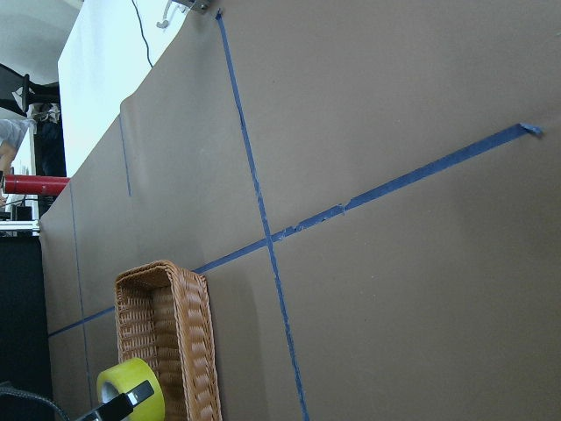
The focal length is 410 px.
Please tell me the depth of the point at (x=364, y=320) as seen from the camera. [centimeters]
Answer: 40.6 centimeters
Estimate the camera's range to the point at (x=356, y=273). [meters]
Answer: 0.412 meters
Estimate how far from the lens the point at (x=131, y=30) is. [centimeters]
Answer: 110.1 centimeters
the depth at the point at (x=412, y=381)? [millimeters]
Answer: 366 millimeters
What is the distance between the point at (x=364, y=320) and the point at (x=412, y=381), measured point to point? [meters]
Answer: 0.070 meters
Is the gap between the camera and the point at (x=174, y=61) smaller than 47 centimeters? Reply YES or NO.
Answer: NO
